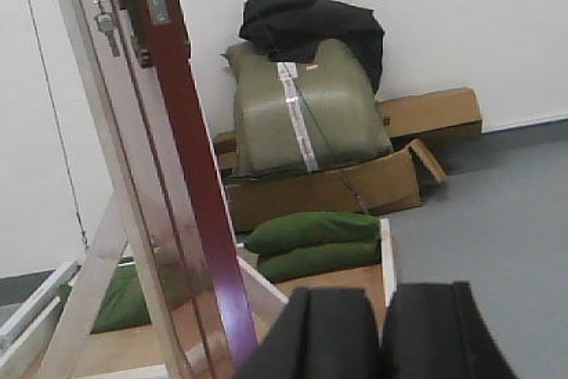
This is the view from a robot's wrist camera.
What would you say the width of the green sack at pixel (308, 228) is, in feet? 0.4 feet
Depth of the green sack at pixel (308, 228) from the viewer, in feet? 7.4 feet
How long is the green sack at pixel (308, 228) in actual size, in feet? 1.4 feet
